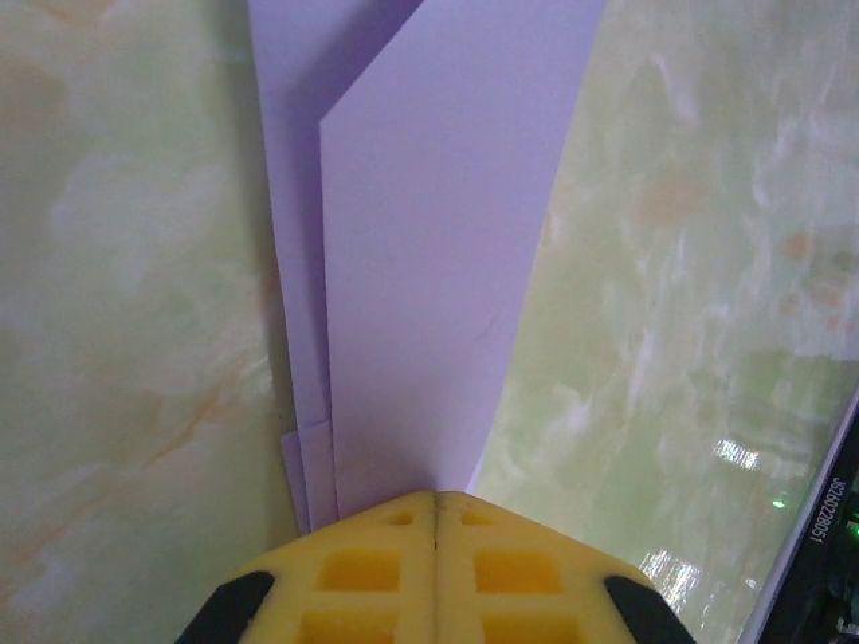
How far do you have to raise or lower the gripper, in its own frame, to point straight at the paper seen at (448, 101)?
6.3 centimeters up
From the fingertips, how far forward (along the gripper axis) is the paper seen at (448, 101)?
1.1 centimeters
